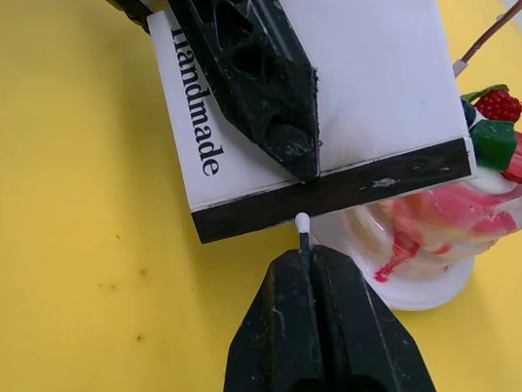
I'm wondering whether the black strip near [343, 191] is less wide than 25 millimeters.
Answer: yes
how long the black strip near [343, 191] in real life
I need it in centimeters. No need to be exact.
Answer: 8 centimeters
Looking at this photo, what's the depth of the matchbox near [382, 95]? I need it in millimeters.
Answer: 108 millimeters
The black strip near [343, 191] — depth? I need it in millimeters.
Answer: 109 millimeters
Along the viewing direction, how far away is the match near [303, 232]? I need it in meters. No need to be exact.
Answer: 0.11 meters
